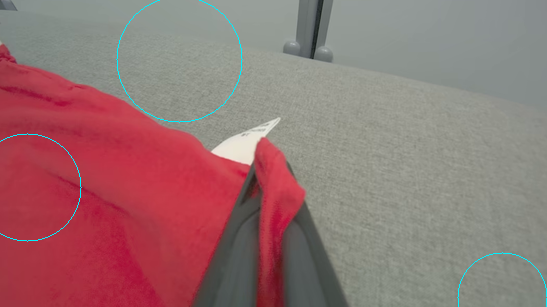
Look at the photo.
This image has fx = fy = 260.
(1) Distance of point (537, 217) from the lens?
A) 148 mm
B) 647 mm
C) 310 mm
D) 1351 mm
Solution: A) 148 mm
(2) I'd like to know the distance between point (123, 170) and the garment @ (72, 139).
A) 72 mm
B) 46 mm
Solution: B) 46 mm
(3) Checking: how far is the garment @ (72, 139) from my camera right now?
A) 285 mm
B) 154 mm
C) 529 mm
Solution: B) 154 mm
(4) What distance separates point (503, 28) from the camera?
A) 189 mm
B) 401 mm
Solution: B) 401 mm
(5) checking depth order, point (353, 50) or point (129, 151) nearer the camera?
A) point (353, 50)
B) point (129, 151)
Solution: B) point (129, 151)
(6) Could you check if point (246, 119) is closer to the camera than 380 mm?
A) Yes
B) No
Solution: A) Yes
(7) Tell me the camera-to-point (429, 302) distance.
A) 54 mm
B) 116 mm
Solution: B) 116 mm
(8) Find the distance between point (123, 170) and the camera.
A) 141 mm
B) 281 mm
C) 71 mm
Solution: A) 141 mm
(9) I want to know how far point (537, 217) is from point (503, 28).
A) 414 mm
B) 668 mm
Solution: A) 414 mm
